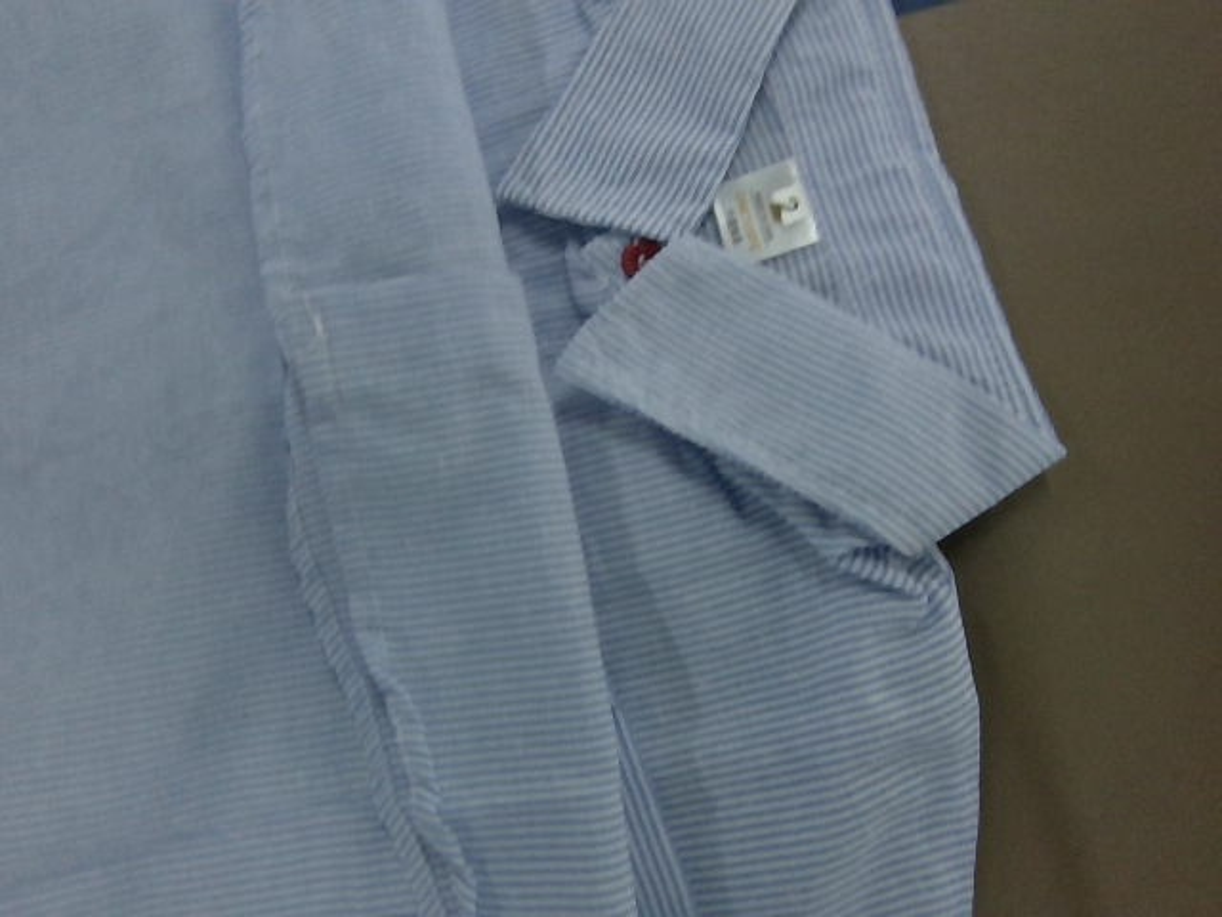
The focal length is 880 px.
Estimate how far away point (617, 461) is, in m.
0.231
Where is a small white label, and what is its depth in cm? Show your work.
Position in the image: (760, 209)
Opposite edges: (717, 229), (806, 199)
Size in pixels = √((806 - 717)² + (229 - 199)²) = 94 px
True size ≈ 2.4 cm
Distance = focal length · true size / size in pixels = 880 · 2.4 / 94 = 22.5 cm
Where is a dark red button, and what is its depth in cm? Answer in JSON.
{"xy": [638, 249], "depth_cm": 23.6}
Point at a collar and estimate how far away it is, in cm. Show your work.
Position in the image: (631, 153)
Opposite edges: (577, 69), (738, 141)
Size in pixels = √((738 - 577)² + (141 - 69)²) = 176 px
True size ≈ 5.1 cm
Distance = focal length · true size / size in pixels = 880 · 5.1 / 176 = 25.5 cm
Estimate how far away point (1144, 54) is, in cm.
23.3
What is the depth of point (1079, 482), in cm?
21.9
